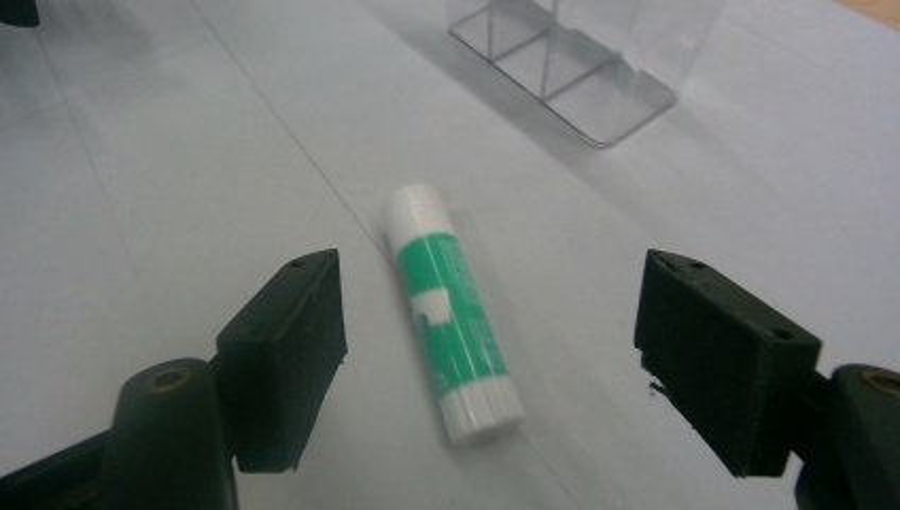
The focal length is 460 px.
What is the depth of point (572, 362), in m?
0.169
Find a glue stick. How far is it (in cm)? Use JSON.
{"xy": [482, 411], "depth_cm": 13.9}
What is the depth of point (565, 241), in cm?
19.5
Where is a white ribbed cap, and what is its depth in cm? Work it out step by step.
Pixel: (417, 217)
Endpoints: (387, 226), (442, 204)
Apparent size = √((442 - 387)² + (226 - 204)²) = 59 px
Actual size ≈ 2.3 cm
Depth = focal length · actual size / apparent size = 460 · 2.3 / 59 = 17.9 cm
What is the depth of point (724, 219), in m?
0.196
